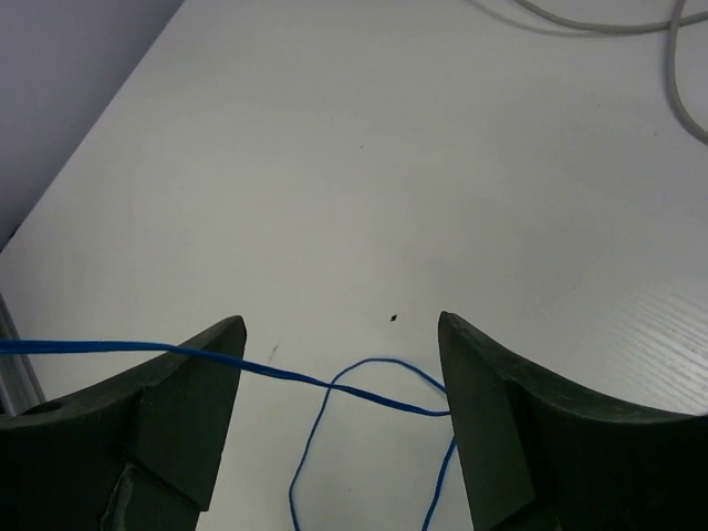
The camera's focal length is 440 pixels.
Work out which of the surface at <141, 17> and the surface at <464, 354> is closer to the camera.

the surface at <464, 354>

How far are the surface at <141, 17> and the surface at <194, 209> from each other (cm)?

35.8 cm

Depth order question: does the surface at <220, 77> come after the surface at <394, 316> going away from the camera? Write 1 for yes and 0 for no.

1

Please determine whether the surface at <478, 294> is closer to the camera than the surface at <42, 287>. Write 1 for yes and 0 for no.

1

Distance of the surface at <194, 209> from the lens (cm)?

39.6 cm

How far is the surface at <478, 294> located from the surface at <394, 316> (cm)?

5.3 cm

